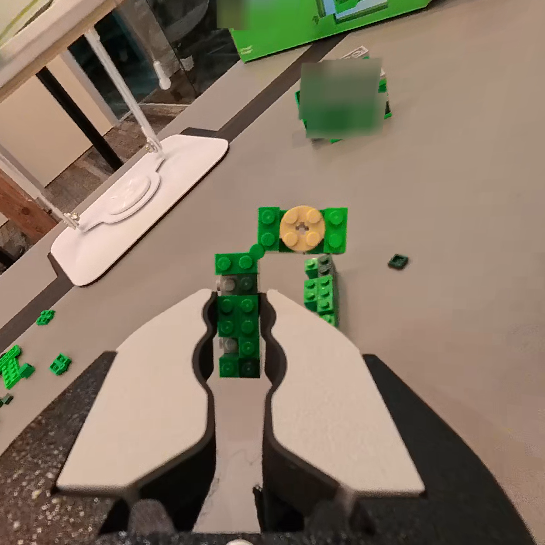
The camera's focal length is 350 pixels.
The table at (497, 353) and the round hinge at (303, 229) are 10.0 centimetres apart.
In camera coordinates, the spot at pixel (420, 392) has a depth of 15.6 centimetres.
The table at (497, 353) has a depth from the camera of 15.7 centimetres.
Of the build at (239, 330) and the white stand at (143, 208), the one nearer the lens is the build.
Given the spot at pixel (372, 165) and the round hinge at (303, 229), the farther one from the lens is the spot at pixel (372, 165).
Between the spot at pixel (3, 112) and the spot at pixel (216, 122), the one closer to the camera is the spot at pixel (216, 122).
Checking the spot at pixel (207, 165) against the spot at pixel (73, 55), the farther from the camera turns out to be the spot at pixel (73, 55).
